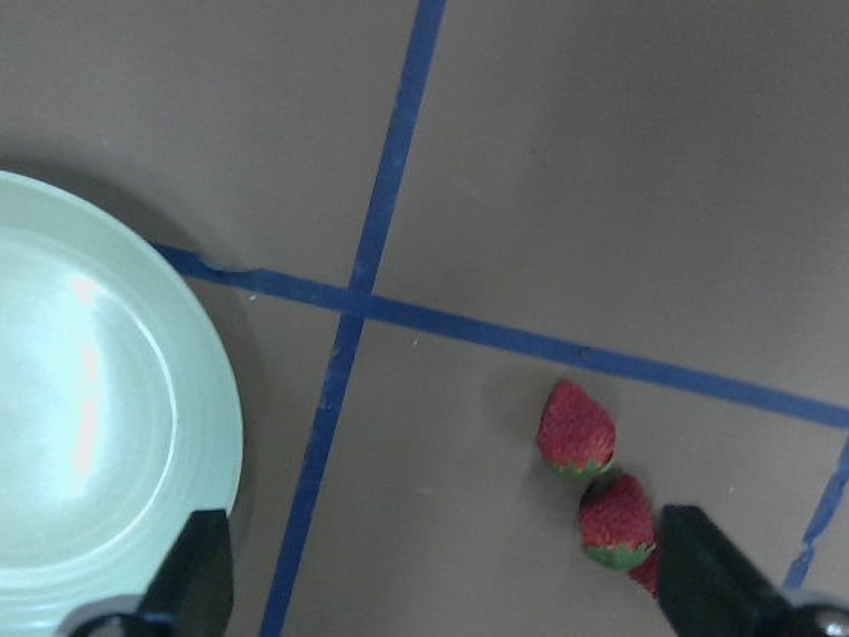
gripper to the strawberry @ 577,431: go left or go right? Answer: Right.
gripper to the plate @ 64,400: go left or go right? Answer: Left.
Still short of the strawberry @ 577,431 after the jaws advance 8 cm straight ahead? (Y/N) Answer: Y.
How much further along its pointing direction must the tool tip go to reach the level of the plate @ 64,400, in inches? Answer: About 4.8 in.
